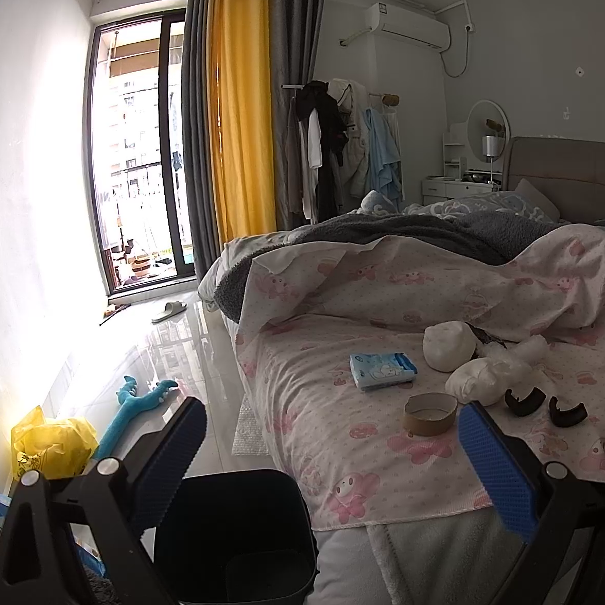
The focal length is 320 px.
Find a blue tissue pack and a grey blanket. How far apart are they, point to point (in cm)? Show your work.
Blue tissue pack: at (382, 370), depth ≈ 35.8 cm
Grey blanket: at (410, 234), depth ≈ 59.8 cm
Offset across the image ≈ 24.2 cm
Depth offset = 59.8 − 35.8 = 24.0 cm
Total distance = √(offset across the image² + depth offset²) = √(24.2² + 24.0²) = 34.1 cm
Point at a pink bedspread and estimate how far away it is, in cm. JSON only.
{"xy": [333, 425], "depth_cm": 32.5}
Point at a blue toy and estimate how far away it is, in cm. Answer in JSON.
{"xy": [137, 409], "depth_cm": 93.2}
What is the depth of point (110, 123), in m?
1.713
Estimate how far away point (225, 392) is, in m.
1.074
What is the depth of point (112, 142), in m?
1.775
